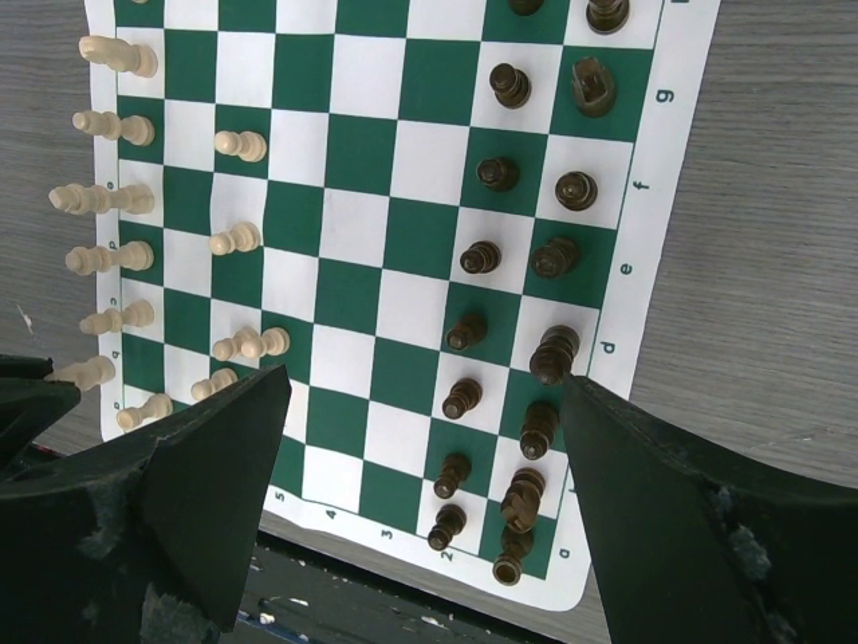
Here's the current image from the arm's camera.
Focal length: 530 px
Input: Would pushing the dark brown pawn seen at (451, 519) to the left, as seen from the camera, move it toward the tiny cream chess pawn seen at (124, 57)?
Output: yes
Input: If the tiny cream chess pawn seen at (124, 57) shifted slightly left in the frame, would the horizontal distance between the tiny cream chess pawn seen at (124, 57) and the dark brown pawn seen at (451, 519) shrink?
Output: no
